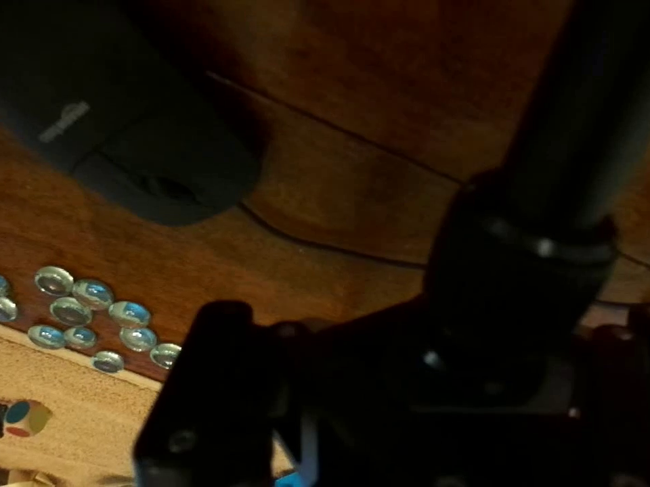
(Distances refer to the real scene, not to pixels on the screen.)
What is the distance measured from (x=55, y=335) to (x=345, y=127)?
217 millimetres

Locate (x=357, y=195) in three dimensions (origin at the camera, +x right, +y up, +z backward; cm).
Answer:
(1.2, 1.8, -18.7)

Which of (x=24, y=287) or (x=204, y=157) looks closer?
(x=204, y=157)

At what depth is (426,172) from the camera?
175 millimetres

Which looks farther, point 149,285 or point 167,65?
point 149,285

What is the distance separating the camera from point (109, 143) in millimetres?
140

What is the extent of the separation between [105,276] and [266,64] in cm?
14.4

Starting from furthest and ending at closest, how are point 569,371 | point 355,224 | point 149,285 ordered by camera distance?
point 149,285
point 355,224
point 569,371

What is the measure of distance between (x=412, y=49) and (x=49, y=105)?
0.101 meters

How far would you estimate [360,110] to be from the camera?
0.160 metres

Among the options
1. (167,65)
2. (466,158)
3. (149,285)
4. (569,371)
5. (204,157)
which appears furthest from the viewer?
(149,285)

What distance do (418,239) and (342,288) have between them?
48mm

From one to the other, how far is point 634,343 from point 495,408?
0.046 metres

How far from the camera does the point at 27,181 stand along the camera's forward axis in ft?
0.652

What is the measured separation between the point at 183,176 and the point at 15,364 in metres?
0.232

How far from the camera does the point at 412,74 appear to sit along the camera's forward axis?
0.488 feet

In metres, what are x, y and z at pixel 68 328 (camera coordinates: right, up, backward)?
(-0.144, -0.048, -0.279)

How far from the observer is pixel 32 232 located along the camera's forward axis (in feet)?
0.727

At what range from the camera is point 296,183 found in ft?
0.609

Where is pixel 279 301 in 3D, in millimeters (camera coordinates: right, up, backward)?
(-22, -28, -244)

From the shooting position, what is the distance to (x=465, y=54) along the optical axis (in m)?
0.143

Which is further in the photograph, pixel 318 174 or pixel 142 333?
pixel 142 333

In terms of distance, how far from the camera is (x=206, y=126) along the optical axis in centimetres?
14.0
